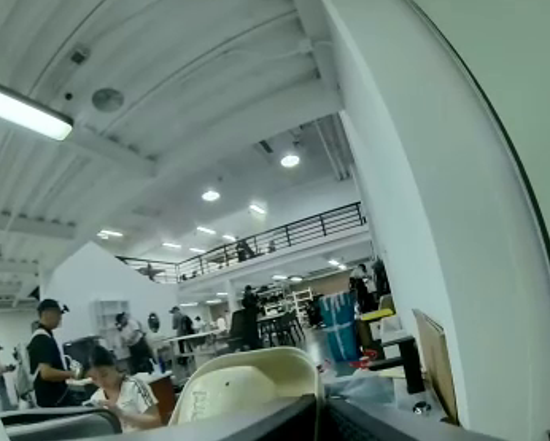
(1) I'm trying to figure out how much farther back the spot at (283, 67) is than the spot at (387, 338). Any idea in m? Round it.
Solution: The spot at (283, 67) sits 0.5 meters further back.
(2) I'm trying to figure out how much farther back the spot at (143, 193) is than the spot at (161, 373). Any idea in m? Round it.
Solution: The spot at (143, 193) sits 0.6 meters further back.
(3) I'm trying to figure out how much farther back the spot at (129, 150) is than the spot at (452, 198). Any idea in m? Round it.
Solution: The spot at (129, 150) sits 2.0 meters further back.
(4) Would you say the spot at (242, 325) sits under 4.4 meters away from the camera?
Solution: Yes.
